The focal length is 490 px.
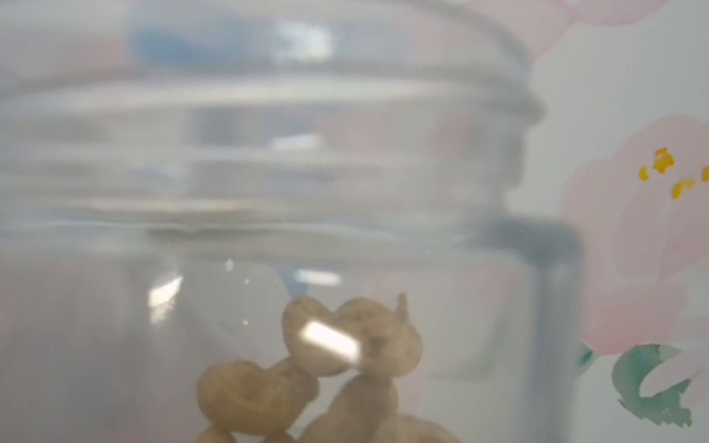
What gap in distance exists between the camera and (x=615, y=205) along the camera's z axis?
0.307 meters

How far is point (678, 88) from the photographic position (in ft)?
0.917

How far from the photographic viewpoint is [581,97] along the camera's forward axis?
27.5 centimetres

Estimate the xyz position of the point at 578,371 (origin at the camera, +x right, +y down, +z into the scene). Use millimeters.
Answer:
(136, 92, 368)

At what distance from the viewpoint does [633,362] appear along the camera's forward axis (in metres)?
0.368

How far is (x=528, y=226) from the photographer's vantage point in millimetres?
305

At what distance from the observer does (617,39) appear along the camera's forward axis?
10.40 inches

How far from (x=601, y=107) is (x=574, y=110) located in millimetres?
11

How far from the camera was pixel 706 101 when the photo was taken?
11.17 inches

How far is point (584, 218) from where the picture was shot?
30.9cm

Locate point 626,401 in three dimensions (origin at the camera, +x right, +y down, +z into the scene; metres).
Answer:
(0.171, 0.114, 0.386)

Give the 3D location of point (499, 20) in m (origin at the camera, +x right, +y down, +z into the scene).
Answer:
(0.058, -0.081, 0.252)

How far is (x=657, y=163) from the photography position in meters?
0.297

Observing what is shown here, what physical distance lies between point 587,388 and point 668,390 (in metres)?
0.046
